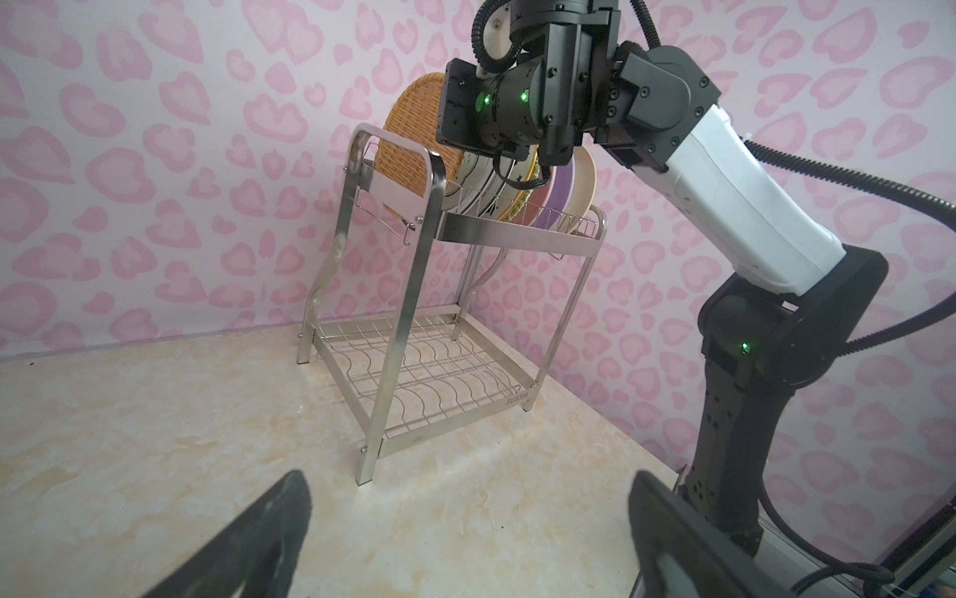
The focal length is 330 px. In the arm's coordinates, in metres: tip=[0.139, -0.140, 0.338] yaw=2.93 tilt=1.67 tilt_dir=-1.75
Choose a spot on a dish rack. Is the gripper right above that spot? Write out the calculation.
Dish rack: at (518, 237)
Going straight down, the gripper lands: below the image
Offset right in the image ≈ 0.065 m
Offset up in the image ≈ 0.363 m
Image right, in the arm's axes = (cos(yaw), sin(yaw)) = (cos(2.93), sin(2.93)) = (-0.978, 0.210)
Image up, in the arm's axes = (-sin(yaw), cos(yaw)) = (-0.210, -0.978)
Move = offset right · image right + offset up · image up = 0.065 · (-0.978, 0.210) + 0.363 · (-0.210, -0.978) = (-0.140, -0.341) m
New position = tip + move = (0.139, -0.140) + (-0.140, -0.341) = (-0.001, -0.481) m
Distance to move = √((-0.140)² + (-0.341)²) = 0.369 m
Lined up (within 0.02 m)? 0.369 ≥ 0.02, so no
